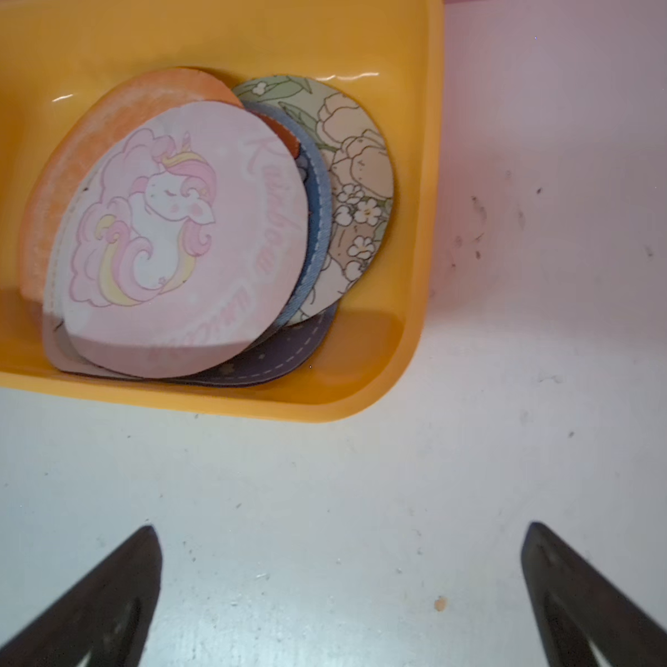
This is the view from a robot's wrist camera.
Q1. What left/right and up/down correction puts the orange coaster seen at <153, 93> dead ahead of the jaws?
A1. Left: 158 mm, up: 114 mm.

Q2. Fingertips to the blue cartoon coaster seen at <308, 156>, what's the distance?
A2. Approximately 229 mm.

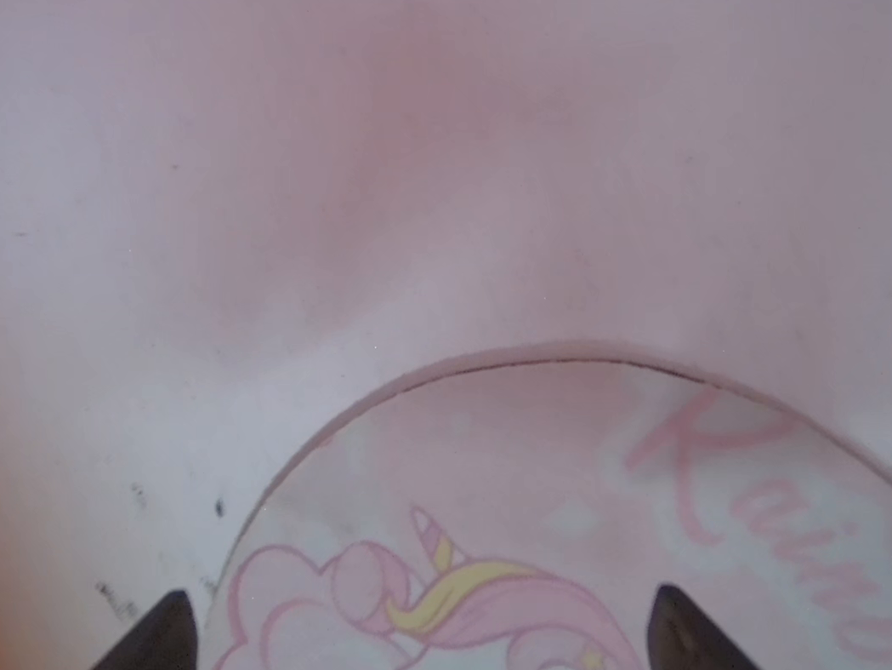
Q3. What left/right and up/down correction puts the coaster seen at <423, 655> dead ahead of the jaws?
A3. Left: 3 mm, down: 37 mm.

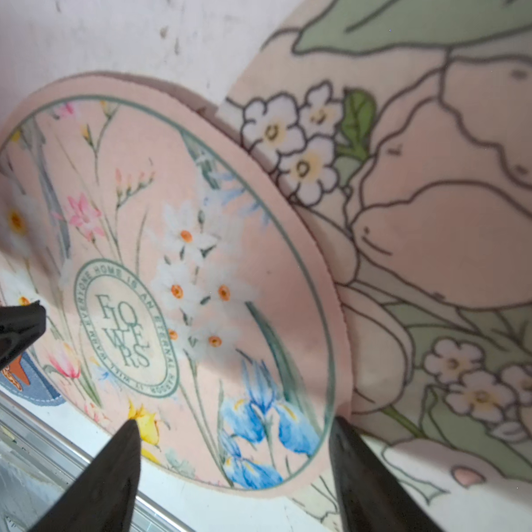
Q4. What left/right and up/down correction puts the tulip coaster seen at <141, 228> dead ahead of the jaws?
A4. Left: 37 mm, up: 51 mm.

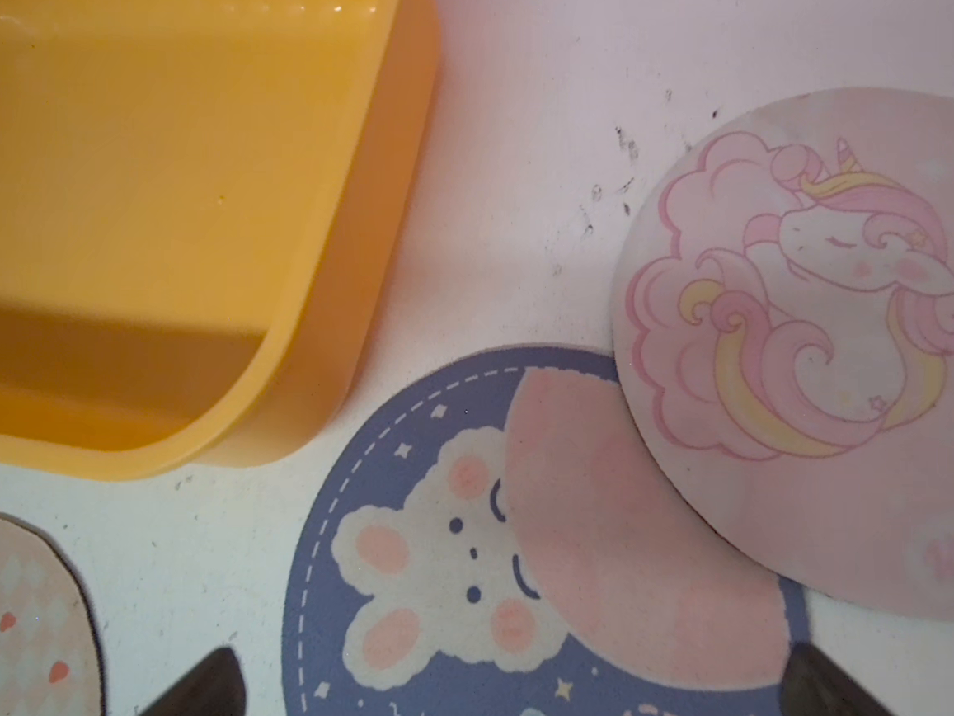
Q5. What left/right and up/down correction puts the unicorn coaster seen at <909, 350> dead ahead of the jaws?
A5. Right: 133 mm, up: 5 mm.

